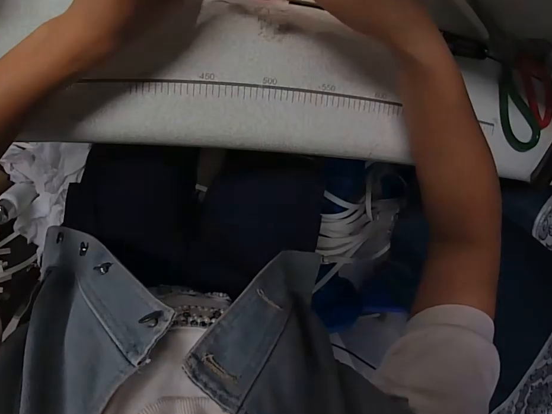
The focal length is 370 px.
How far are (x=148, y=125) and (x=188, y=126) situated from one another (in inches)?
1.26

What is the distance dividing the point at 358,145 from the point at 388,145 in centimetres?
3.1

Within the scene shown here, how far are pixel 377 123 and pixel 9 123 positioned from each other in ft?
0.970

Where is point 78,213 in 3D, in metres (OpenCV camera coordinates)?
(-0.246, 0.009, 0.410)

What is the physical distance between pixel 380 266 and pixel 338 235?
0.870 feet

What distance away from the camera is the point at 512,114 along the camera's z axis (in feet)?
1.065

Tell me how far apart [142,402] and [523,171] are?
1.470 feet

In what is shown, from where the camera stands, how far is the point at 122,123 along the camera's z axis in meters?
0.267

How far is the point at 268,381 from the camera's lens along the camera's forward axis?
230 mm

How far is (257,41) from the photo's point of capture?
0.264 metres

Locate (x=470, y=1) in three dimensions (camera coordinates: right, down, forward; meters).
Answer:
(0.197, -0.192, 0.273)

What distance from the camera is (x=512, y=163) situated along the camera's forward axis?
0.353 metres

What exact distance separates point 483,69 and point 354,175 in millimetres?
496

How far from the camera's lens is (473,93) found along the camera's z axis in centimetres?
31.5

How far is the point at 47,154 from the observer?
84.3 centimetres

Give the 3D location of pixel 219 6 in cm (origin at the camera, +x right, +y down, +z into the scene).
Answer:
(-3.9, -15.4, 24.6)

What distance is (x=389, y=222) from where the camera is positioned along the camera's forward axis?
1.068m

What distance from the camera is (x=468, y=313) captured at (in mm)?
249
